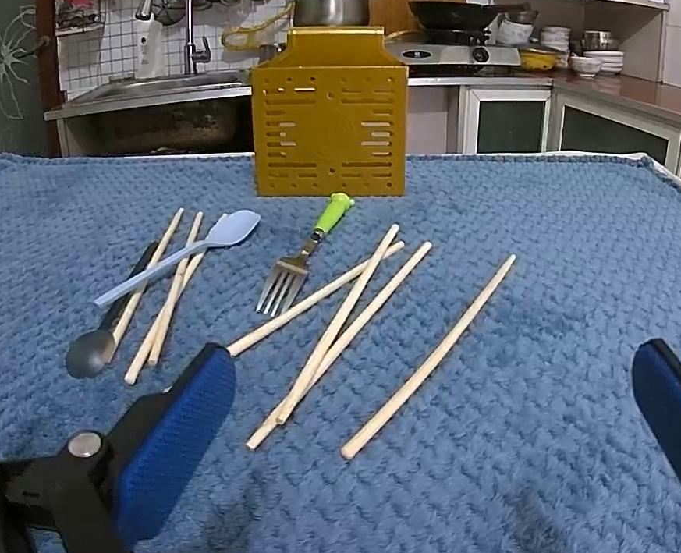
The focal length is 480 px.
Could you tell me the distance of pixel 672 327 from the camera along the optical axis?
254mm

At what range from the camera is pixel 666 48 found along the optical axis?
1.349 metres

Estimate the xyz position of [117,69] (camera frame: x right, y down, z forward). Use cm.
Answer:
(-88.1, -73.0, 156.0)

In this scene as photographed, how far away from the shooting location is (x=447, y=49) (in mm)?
1282

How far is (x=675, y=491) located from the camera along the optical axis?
157mm

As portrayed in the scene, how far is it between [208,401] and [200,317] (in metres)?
0.209

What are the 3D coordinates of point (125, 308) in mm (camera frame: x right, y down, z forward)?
(-146, 26, 302)

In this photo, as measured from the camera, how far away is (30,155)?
166.1 centimetres

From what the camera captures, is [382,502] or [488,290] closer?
[382,502]

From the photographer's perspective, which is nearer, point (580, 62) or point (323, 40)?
point (323, 40)

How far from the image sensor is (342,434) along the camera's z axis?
0.218 m

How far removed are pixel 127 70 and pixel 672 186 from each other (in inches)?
69.57

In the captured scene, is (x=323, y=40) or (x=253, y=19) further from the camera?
(x=253, y=19)

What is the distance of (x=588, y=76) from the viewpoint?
144.7 cm

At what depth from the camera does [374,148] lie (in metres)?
0.449

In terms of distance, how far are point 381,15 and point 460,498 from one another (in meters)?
1.793

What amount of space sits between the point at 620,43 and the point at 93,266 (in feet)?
6.676

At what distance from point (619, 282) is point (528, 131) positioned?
1.231 m

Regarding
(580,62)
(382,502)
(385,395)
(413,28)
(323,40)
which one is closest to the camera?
(382,502)

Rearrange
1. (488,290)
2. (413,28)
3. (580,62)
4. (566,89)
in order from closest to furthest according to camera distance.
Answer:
(488,290) < (566,89) < (580,62) < (413,28)

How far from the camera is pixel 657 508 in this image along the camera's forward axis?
15.3cm

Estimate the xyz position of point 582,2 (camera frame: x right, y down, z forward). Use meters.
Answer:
(1.054, -1.216, 1.692)

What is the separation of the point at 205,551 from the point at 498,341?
0.193 metres
